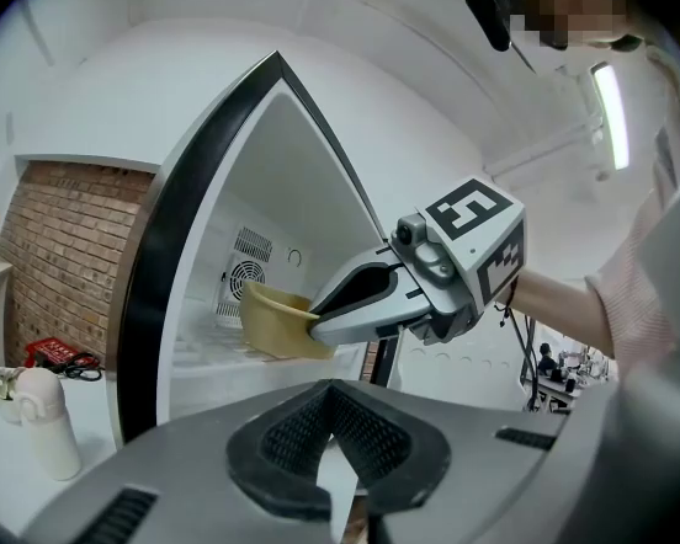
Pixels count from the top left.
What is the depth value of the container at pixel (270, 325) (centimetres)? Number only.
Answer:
14.6
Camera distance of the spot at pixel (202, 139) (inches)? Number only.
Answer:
2.9
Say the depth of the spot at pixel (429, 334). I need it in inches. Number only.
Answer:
6.9
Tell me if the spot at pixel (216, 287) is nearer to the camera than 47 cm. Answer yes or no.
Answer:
Yes
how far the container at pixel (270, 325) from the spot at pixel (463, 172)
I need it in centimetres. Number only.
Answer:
189.3
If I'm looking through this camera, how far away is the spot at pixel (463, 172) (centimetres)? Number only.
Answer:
136.5
